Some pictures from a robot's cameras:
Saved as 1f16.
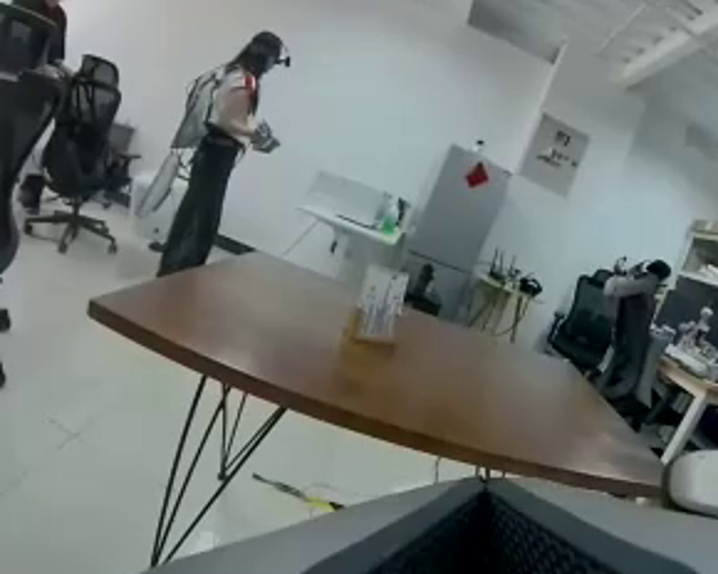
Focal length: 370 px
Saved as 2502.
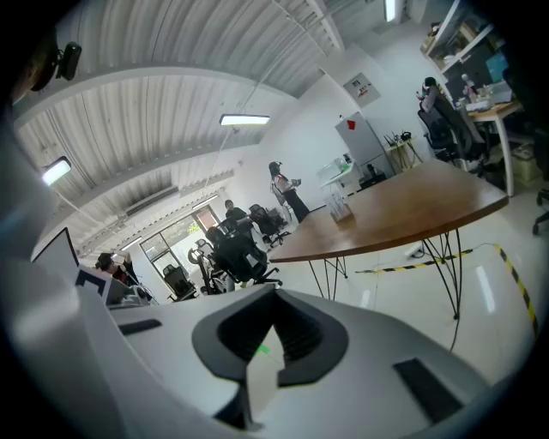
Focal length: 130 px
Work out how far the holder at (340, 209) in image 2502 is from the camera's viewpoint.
The depth is 2.1 ft.
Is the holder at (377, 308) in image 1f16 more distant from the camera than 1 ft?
Yes.
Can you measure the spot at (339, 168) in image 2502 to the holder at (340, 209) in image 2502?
The distance is about 5.5 ft.
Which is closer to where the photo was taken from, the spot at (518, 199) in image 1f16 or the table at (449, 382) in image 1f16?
The table at (449, 382) in image 1f16 is nearer.
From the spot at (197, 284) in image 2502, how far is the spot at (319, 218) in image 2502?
Somewhere around 15.2 ft.
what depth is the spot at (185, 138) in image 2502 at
It's 6.5 ft away.
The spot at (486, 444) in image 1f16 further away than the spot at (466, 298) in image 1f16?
No.
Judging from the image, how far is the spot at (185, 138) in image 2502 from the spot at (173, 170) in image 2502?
~3.2 ft
